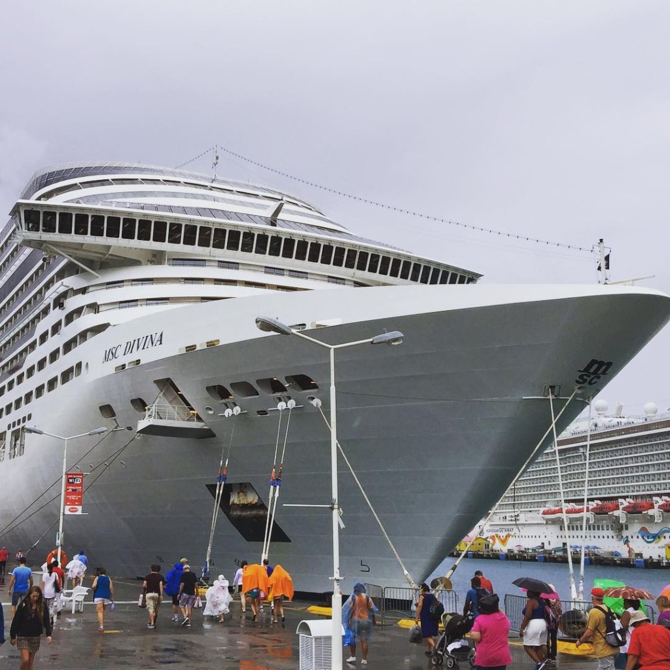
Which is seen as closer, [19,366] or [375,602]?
[375,602]

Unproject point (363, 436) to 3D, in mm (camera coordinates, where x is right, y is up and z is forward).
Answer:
(607, -2157, 16391)

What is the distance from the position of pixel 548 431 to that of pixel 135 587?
1298 centimetres

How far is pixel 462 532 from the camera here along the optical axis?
16.7 m

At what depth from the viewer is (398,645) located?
43.2 ft

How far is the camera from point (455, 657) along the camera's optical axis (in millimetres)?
11070

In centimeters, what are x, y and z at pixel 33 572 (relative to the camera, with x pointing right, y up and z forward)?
(-1086, -855, 2767)

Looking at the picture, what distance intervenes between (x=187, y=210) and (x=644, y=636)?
1944 centimetres

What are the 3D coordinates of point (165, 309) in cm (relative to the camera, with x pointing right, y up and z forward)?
(-442, 66, 2000)

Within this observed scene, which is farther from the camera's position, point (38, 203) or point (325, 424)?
point (38, 203)

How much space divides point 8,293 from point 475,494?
1213 inches

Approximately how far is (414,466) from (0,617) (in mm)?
9587

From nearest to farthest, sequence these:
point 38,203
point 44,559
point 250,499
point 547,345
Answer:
point 547,345 < point 250,499 < point 38,203 < point 44,559

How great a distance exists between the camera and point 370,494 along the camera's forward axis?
16.7 meters

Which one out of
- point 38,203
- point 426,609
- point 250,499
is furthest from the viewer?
point 38,203

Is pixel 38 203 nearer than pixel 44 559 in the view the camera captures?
Yes

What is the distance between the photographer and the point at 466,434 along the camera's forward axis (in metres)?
15.8

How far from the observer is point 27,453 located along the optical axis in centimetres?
2770

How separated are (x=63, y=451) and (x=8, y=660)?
44.9 ft

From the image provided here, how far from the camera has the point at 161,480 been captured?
794 inches

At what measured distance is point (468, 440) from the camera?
15844 mm

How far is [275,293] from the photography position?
17.0 m

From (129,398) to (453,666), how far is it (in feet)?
39.2
